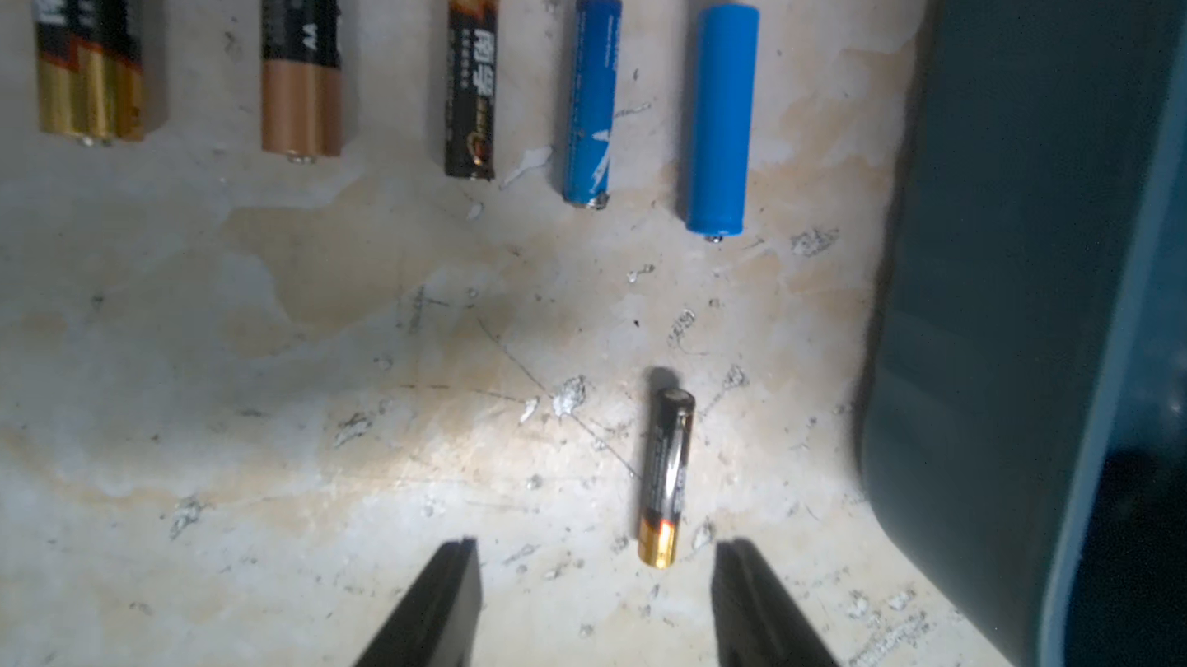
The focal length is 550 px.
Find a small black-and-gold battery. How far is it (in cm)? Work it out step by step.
Location: (665, 472)
Opposite edges: (652, 567), (674, 386)
Apparent span = √((674 − 652)² + (567 − 386)²) = 182 px
Real span ≈ 4.5 cm
Depth = focal length × real span ÷ apparent span = 550 × 4.5 ÷ 182 = 13.6 cm
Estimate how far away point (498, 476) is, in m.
0.137
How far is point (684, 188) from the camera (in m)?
0.139
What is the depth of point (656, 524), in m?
0.143
